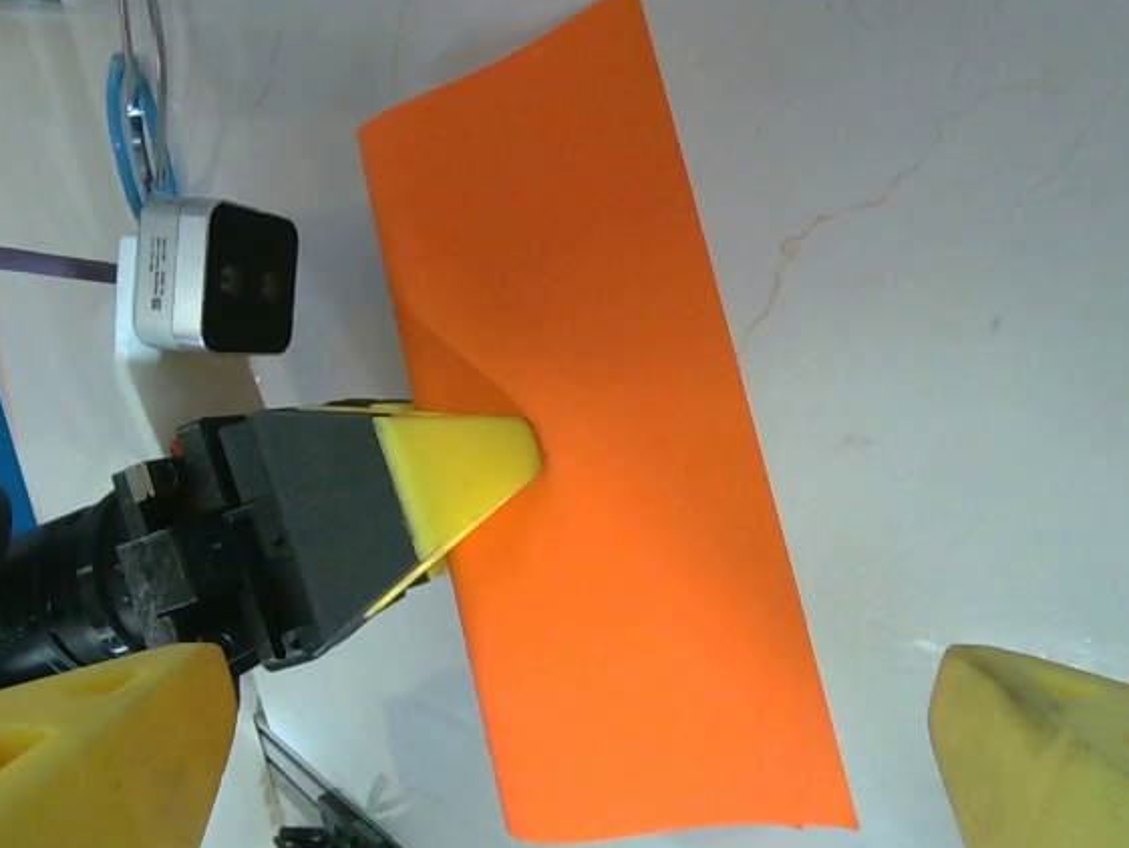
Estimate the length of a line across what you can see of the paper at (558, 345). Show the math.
True size ≈ 21.7 cm
Edge pixels: (486, 69), (684, 829)
Apparent size = sqrt((684 - 486)^2 + (829 - 69)^2) = 785 px
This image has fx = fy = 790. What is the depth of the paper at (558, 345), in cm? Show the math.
Depth = focal length * true size / apparent size = 790 * 21.7 / 785 = 21.8 cm
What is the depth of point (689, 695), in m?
0.21
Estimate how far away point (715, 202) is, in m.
0.17
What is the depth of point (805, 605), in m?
0.17
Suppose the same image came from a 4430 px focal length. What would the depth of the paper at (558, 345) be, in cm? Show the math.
Depth = focal length * true size / apparent size = 4430 * 21.7 / 785 = 122.5 cm
